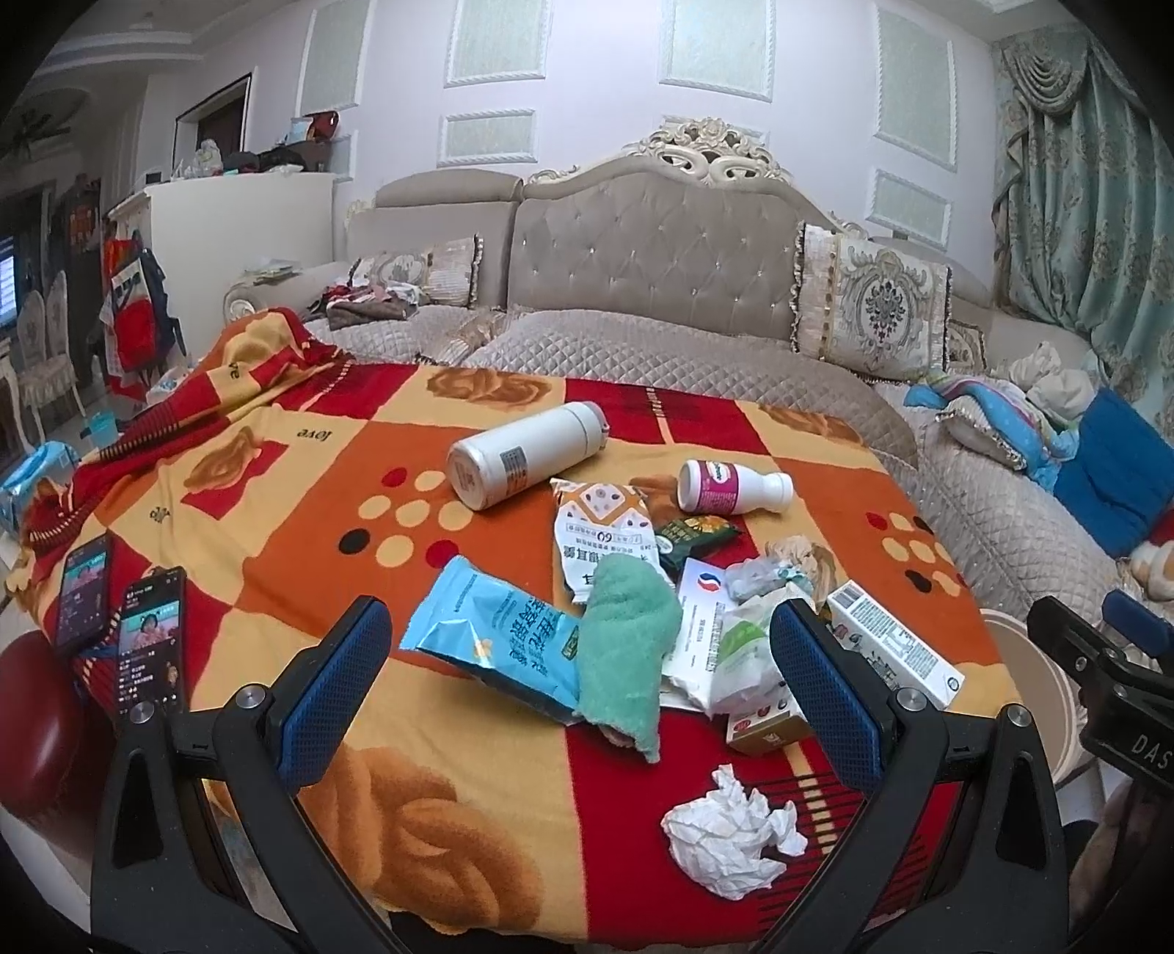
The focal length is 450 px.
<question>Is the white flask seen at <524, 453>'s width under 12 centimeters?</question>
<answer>Yes</answer>
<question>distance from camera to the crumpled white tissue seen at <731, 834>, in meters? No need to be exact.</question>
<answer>Approximately 0.15 meters</answer>
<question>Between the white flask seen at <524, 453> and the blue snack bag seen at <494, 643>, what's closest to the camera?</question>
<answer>The blue snack bag</answer>
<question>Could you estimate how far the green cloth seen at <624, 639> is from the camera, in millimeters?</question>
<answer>Approximately 236 millimeters</answer>
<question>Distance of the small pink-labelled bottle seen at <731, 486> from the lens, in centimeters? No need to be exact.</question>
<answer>Approximately 39 centimeters</answer>
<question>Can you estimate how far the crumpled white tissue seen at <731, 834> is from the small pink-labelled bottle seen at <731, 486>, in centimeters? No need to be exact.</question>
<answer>Approximately 29 centimeters</answer>
